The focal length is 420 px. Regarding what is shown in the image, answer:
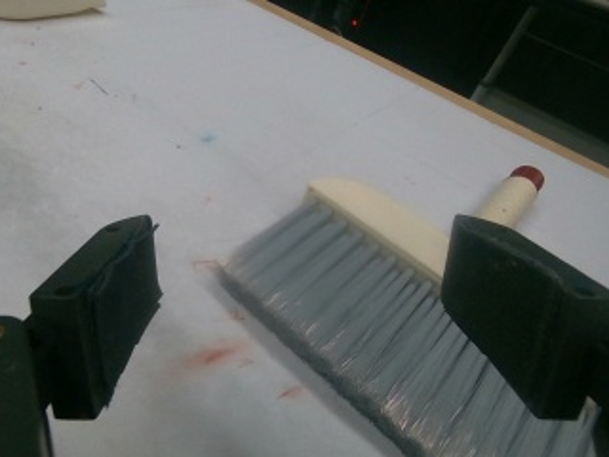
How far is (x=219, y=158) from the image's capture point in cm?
24.7

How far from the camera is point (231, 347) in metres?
0.160

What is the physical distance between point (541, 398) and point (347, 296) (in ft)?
0.352

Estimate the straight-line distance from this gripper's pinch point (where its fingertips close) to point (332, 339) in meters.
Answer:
0.065

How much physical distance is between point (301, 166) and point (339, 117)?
0.089 metres

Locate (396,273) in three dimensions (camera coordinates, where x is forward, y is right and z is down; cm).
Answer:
(19.5, 4.2, 2.1)

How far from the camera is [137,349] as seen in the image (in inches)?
5.82

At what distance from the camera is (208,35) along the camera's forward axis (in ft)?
1.267

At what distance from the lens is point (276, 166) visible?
0.848ft

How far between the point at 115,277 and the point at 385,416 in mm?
116

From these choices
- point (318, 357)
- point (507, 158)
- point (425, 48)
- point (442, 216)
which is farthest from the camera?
point (425, 48)

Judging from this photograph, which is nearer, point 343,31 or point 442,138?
point 442,138

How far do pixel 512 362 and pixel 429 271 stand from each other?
113mm

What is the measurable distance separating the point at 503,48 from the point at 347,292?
157.0cm

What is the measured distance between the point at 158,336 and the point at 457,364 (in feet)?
0.387

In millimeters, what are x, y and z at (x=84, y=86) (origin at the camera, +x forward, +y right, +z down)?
(261, -146, -94)

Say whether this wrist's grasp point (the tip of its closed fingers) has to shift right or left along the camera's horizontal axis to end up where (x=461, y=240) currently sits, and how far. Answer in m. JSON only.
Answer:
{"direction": "right", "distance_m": 0.036}

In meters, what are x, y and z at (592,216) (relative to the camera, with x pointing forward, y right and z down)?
(0.332, 0.218, -0.009)

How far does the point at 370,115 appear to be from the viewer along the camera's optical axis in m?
0.355

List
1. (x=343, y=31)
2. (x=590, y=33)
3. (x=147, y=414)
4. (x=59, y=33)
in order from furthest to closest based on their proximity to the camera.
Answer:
(x=343, y=31) → (x=590, y=33) → (x=59, y=33) → (x=147, y=414)

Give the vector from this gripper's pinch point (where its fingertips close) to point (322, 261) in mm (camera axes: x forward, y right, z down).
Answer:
(76, 9, 9)

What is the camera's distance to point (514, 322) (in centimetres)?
8.1

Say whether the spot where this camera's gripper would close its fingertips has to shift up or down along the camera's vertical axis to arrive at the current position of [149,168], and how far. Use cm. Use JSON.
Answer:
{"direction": "up", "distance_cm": 4.0}

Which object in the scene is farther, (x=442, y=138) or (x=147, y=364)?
(x=442, y=138)

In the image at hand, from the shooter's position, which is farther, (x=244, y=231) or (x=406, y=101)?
(x=406, y=101)

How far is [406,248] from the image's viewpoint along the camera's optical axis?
0.197 meters

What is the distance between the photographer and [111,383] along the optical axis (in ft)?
0.230
